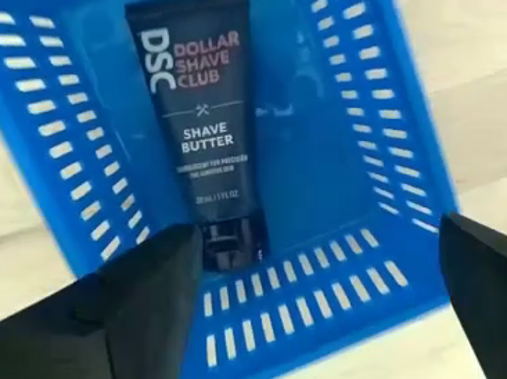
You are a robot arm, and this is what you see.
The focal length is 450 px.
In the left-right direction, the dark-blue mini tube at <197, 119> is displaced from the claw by 1.5in to the left.
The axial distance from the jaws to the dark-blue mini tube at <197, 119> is 2.4in.
